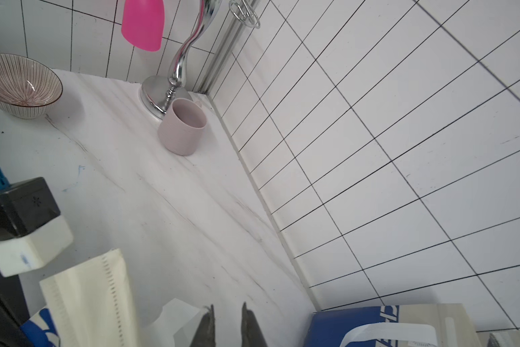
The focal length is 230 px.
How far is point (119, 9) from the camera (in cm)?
50.6
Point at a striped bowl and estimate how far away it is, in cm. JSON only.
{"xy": [20, 85], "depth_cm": 40.9}
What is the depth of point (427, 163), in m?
0.390
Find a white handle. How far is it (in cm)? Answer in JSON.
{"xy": [389, 331], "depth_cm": 35.4}
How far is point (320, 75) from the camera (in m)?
0.508
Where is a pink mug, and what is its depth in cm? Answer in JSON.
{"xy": [186, 125], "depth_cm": 50.4}
